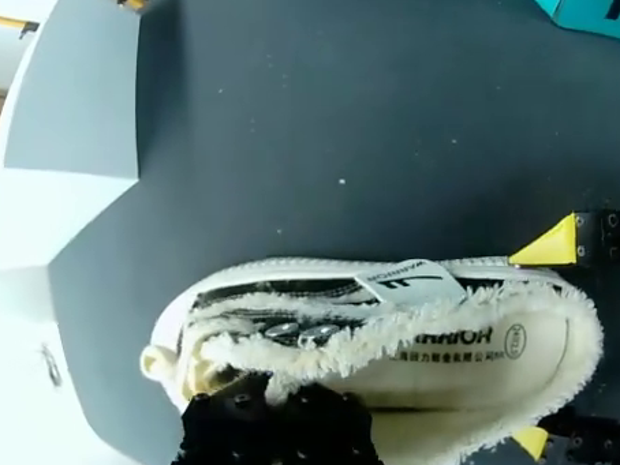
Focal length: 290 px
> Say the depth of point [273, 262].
approximately 17.4 centimeters
